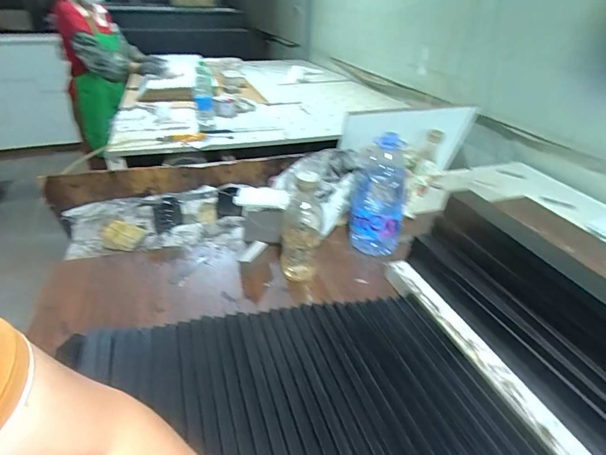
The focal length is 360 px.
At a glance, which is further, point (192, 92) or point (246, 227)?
point (192, 92)

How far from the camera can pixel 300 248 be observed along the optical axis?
646mm

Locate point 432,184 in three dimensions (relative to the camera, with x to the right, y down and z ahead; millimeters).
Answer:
(372, -123, 1037)

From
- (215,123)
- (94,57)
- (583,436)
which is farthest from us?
(94,57)

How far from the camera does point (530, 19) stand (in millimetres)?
1144

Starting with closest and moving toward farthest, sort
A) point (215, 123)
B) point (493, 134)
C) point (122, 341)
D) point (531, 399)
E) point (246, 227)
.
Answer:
point (531, 399) → point (122, 341) → point (246, 227) → point (493, 134) → point (215, 123)

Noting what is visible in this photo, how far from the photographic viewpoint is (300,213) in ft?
2.066

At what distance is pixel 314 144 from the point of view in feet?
4.480

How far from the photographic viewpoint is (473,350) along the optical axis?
52.2cm

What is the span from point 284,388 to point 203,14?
258.9cm

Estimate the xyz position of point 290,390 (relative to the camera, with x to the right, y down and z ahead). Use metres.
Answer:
(-0.015, 0.209, 0.462)

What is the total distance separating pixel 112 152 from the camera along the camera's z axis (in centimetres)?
124.1

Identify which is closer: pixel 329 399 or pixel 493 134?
pixel 329 399

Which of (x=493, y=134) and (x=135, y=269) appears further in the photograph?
(x=493, y=134)

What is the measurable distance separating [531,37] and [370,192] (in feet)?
3.089

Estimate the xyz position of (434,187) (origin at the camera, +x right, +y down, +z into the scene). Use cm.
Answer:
(37.9, -11.4, 104.2)

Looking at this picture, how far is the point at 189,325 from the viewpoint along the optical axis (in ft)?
1.772

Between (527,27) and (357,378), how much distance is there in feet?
4.170

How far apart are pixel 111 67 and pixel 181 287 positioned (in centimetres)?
157.7

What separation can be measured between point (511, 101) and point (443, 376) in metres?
1.207

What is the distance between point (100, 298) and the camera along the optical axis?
2.095 ft

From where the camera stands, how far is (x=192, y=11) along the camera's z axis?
2.439 metres

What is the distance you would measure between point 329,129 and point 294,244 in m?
0.887
